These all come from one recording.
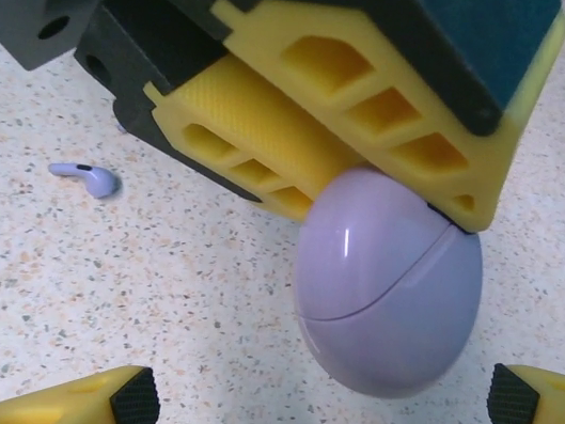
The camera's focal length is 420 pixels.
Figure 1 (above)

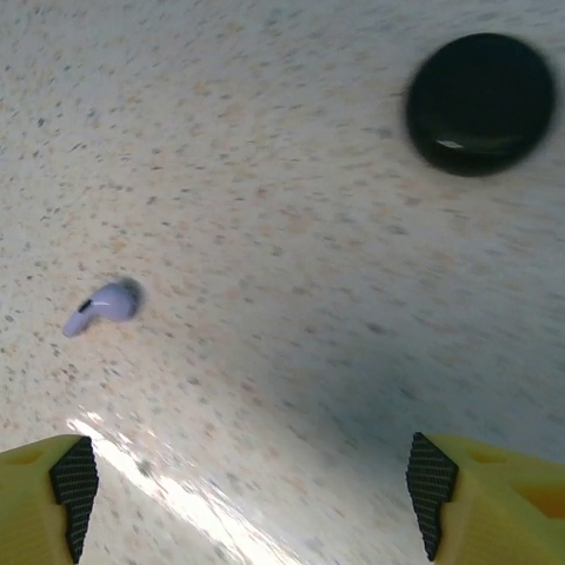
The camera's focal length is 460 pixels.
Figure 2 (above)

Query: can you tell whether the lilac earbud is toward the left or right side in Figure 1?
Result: Left
